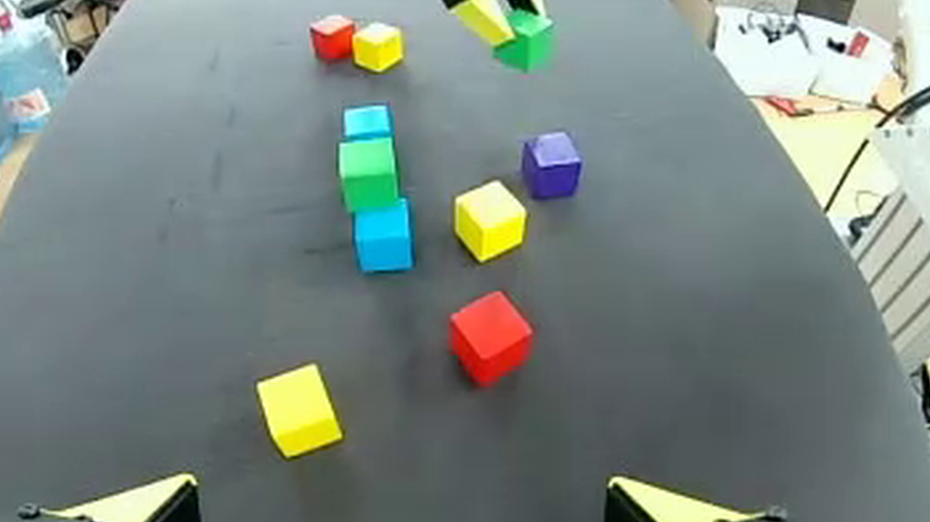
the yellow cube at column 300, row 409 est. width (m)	0.032
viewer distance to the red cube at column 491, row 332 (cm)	26.9
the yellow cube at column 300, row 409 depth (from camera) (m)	0.251
